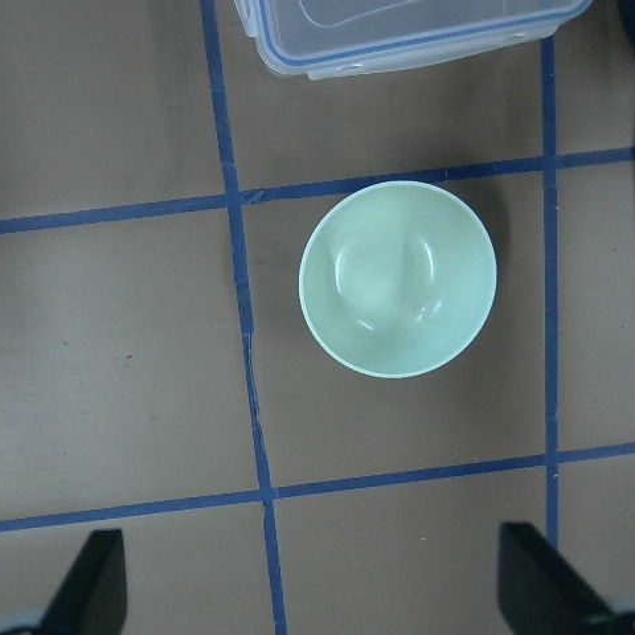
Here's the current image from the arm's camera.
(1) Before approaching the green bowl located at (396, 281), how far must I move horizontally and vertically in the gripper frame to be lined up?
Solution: 3.5in right and 2.0in up
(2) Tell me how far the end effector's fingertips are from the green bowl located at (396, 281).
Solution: 13.1in
